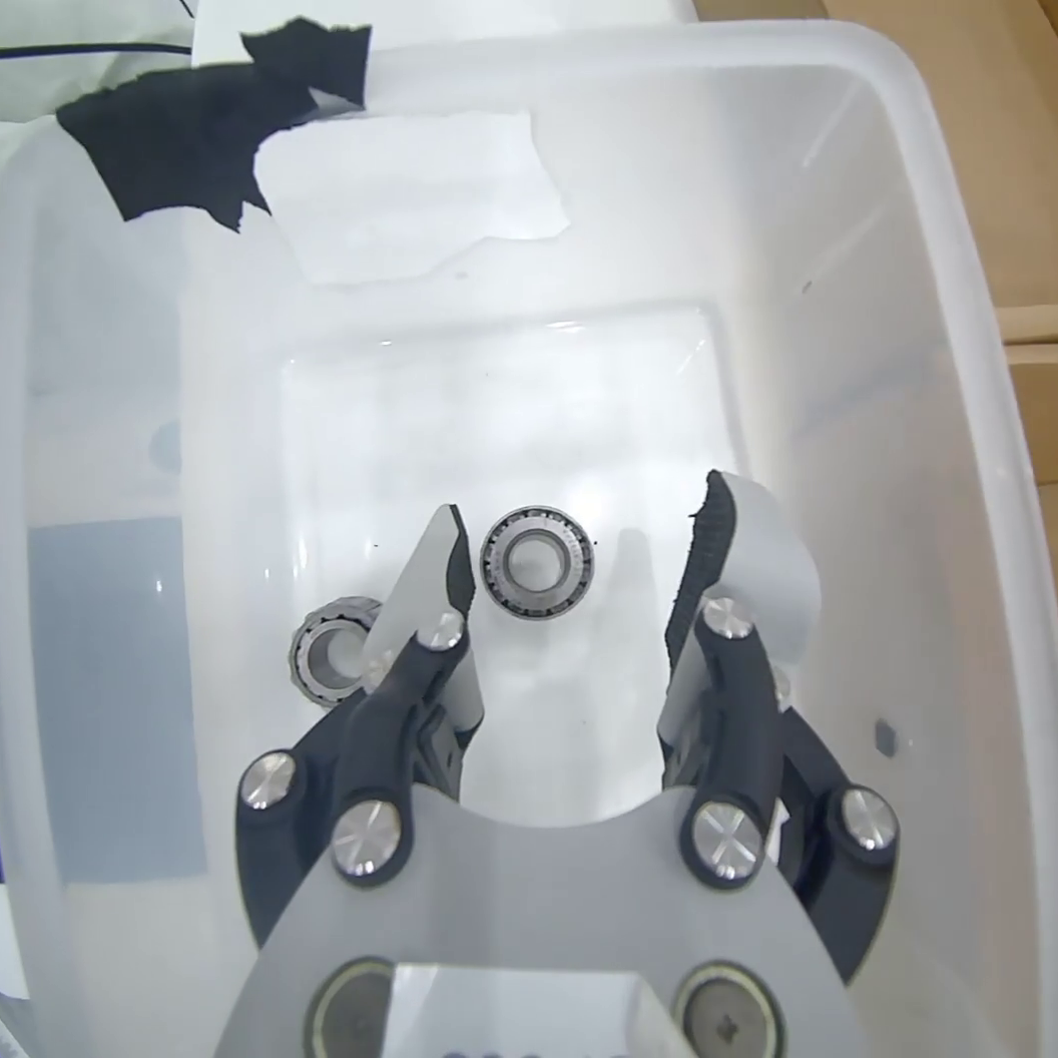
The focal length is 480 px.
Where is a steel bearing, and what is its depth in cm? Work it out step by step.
Pixel: (539, 563)
Edges: (510, 514), (563, 613)
Size in pixels = √((563 − 510)² + (613 − 514)²) = 112 px
Real size ≈ 3.9 cm
Distance = focal length × real size ÷ size in pixels = 480 × 3.9 ÷ 112 = 16.7 cm
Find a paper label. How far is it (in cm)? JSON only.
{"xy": [412, 192], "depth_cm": 11.4}
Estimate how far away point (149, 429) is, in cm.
40.2
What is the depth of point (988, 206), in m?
0.189
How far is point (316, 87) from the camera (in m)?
0.087
